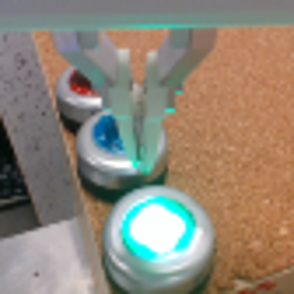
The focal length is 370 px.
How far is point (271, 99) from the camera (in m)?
0.362
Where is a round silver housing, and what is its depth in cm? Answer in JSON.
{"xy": [183, 271], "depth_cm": 20.5}
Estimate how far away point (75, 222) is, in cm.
78.9
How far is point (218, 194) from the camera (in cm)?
28.2
